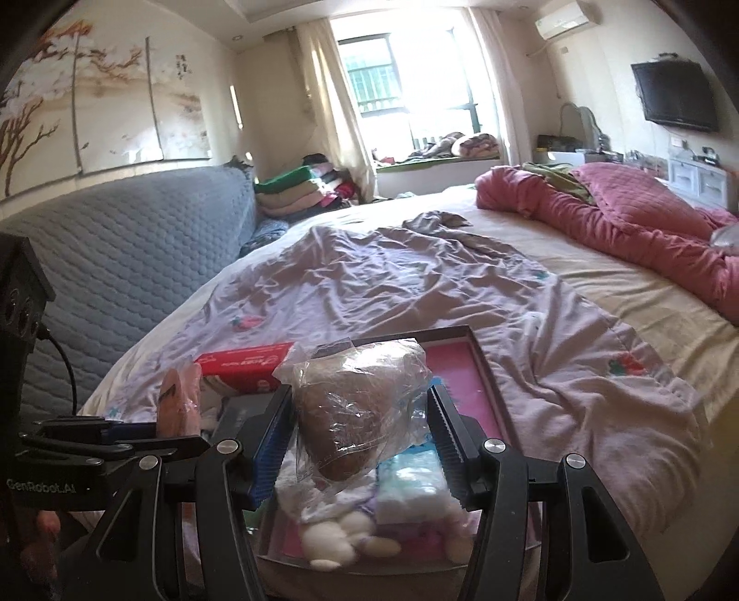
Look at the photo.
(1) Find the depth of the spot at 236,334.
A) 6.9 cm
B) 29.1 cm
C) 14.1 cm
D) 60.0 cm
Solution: D
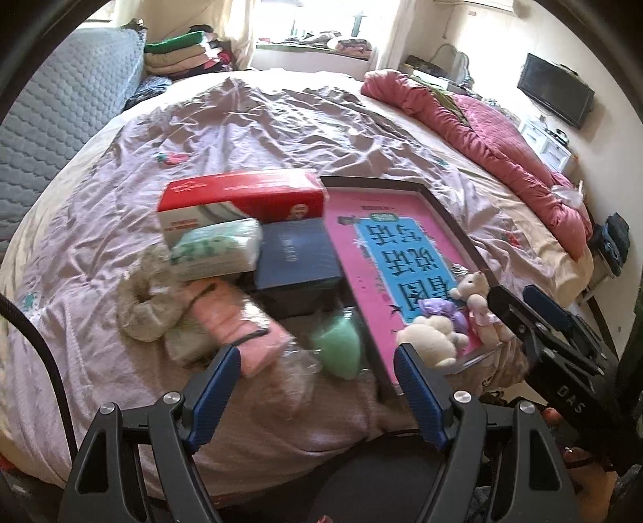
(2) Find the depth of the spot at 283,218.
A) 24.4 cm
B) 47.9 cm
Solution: A
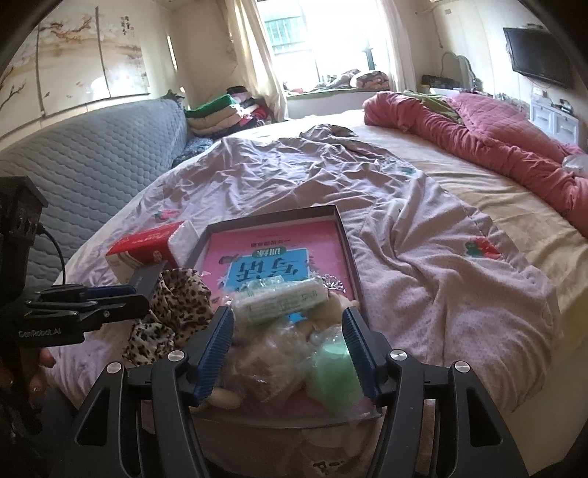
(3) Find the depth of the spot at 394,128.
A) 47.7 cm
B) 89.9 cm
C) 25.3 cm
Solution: B
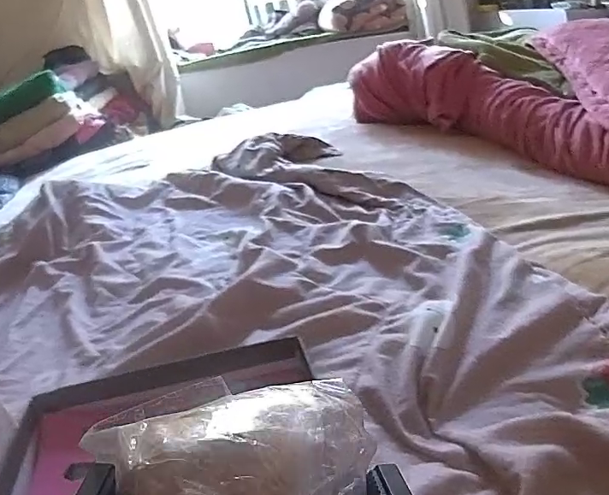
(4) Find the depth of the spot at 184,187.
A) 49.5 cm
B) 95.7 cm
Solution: B
